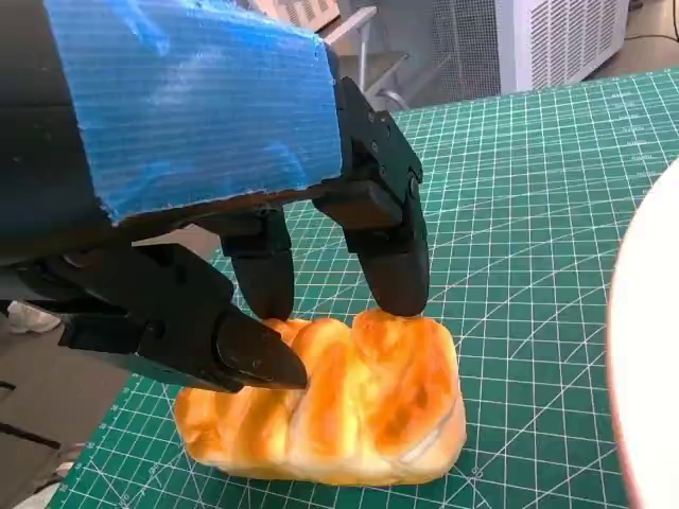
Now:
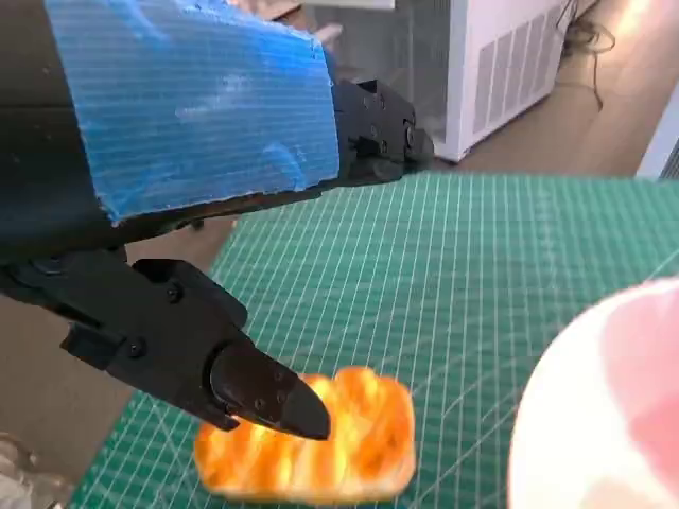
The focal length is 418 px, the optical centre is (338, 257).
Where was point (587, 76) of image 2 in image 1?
[662, 26]
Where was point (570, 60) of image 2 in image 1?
[640, 12]
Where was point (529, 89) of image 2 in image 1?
[595, 50]
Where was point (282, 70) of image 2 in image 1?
moved
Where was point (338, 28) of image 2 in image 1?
[372, 8]
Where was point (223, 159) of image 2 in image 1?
on the gripper
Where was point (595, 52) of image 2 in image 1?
out of view
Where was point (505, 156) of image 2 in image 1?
hidden
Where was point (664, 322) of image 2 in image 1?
out of view
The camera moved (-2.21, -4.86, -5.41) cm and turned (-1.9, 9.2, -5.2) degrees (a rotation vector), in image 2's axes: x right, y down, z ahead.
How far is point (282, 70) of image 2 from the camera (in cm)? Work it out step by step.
In image 1: it moved, so can't triangulate
Estimated depth ≈ 7.0 cm
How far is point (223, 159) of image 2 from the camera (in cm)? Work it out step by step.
In image 1: it moves with the camera, so can't triangulate
Estimated depth ≈ 6.5 cm
